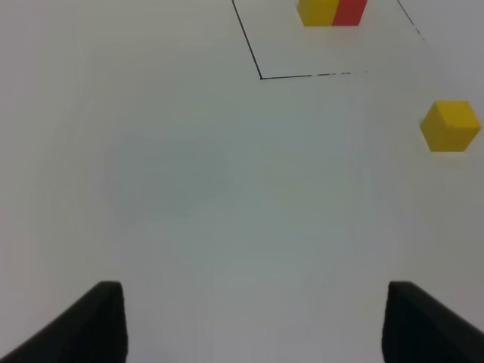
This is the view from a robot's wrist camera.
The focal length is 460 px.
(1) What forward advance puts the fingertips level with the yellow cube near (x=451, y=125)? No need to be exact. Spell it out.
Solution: three hundred thirty millimetres
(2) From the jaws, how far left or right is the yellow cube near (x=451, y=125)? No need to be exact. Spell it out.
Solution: right by one hundred ninety-six millimetres
